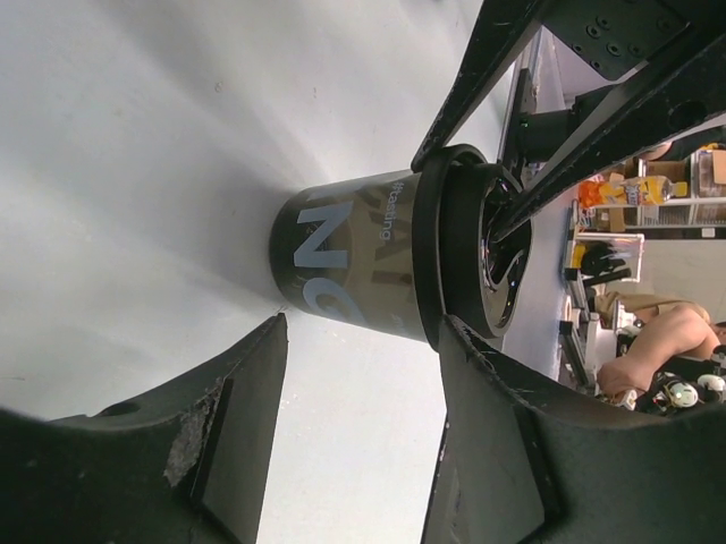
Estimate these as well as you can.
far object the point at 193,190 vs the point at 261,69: The point at 261,69
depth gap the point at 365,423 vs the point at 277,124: 7 cm
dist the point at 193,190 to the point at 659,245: 420 cm
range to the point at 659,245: 358 cm
